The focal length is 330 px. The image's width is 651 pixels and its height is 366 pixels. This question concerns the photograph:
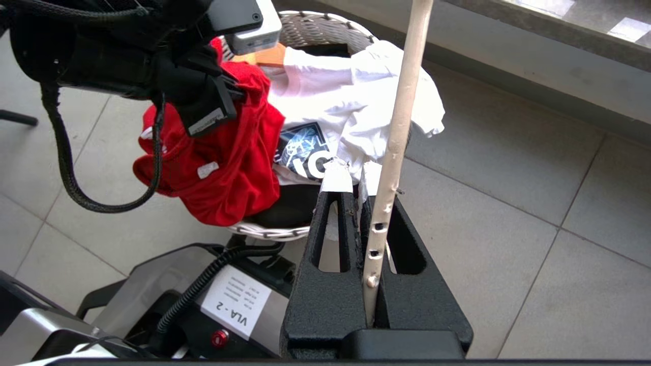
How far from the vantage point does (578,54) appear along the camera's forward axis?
541mm

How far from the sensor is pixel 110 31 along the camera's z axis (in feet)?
0.697

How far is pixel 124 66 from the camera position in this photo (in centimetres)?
23.4

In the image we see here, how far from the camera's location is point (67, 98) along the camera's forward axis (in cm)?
99.1

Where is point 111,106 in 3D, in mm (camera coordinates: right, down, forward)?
(-624, -218, 958)

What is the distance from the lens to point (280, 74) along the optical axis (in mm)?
513

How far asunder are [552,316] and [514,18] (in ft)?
1.940

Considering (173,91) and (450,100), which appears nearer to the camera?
(173,91)

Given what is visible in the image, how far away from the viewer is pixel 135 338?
1.945 ft

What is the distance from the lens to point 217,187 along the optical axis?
0.448m

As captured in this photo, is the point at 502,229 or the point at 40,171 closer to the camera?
the point at 502,229

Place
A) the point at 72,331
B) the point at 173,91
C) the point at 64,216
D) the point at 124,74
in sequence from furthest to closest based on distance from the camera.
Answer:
the point at 64,216 → the point at 72,331 → the point at 173,91 → the point at 124,74

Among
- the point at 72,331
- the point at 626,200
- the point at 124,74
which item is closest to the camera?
the point at 124,74

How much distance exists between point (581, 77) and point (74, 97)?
1.277 m

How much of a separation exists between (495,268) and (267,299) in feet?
1.624

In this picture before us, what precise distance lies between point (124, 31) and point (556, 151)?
2.651 ft

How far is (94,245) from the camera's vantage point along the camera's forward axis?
91.0 centimetres

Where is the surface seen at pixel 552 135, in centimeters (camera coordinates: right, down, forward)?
(49.4, -10.1, 72.2)

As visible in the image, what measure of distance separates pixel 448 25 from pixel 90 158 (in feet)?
3.256

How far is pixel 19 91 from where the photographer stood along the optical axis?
1.028 meters

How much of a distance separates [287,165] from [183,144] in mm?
138

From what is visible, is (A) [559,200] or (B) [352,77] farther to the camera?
(A) [559,200]

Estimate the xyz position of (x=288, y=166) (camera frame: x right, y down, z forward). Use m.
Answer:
(-0.054, -0.022, 0.472)
